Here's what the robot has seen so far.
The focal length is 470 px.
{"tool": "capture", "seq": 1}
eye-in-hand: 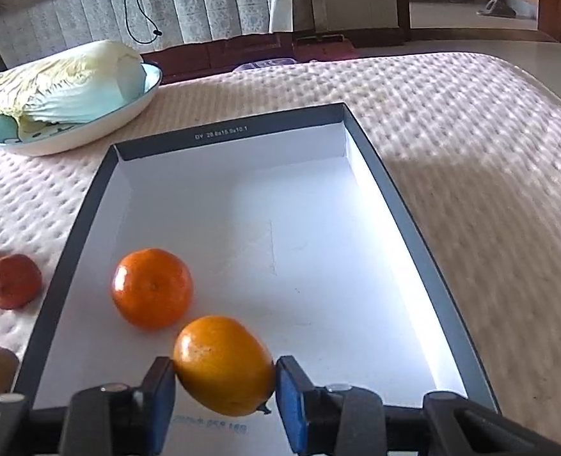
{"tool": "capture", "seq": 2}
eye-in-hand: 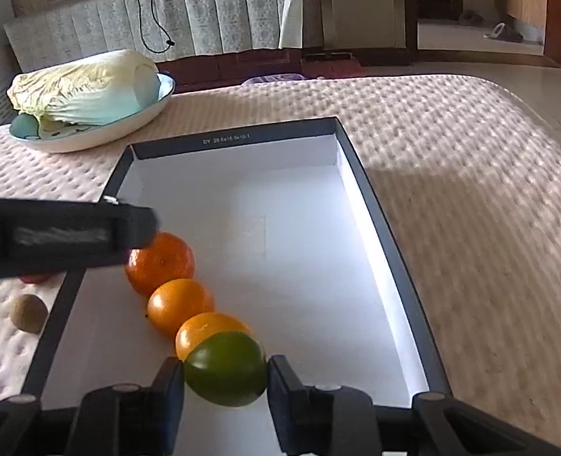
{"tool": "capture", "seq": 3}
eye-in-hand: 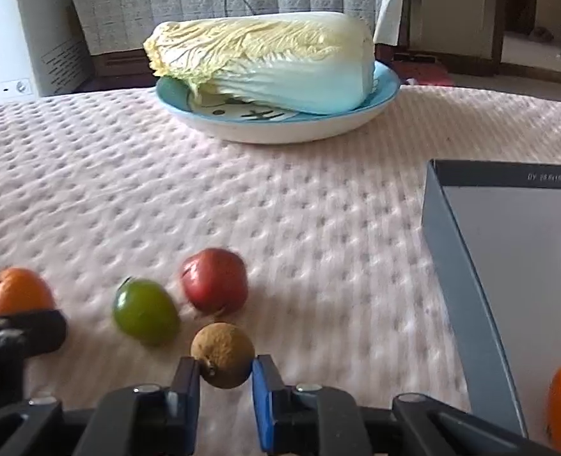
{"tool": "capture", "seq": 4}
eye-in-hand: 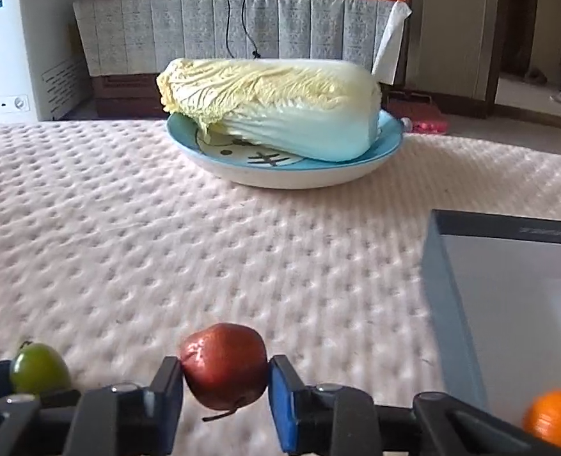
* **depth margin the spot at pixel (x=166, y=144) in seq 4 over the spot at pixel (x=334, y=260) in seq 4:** 0.138 meters
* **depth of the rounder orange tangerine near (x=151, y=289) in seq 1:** 0.213 meters
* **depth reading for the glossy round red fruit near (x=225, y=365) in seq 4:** 0.125 meters
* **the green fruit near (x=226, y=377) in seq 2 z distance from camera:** 0.127 meters
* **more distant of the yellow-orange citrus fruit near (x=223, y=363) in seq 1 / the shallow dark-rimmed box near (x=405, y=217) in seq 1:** The shallow dark-rimmed box
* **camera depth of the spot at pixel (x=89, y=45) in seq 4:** 1.640 meters
